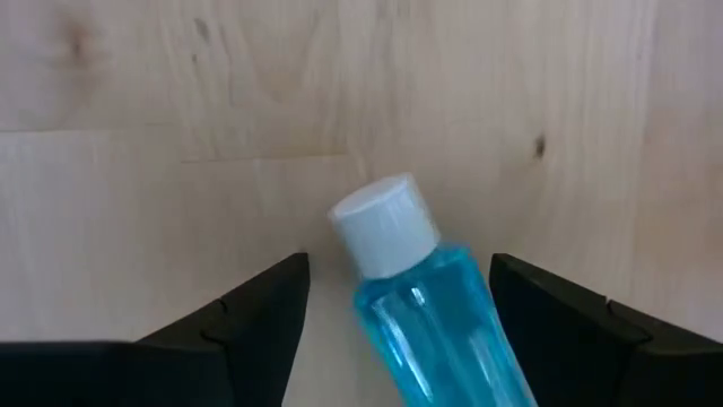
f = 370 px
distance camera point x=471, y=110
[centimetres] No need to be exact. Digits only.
11
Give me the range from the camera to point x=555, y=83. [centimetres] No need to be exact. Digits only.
11
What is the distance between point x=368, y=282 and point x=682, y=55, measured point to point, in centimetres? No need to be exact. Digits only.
12
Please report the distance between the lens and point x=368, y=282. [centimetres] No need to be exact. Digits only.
10
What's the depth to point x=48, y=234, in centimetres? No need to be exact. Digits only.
10
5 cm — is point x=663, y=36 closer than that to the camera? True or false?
False.
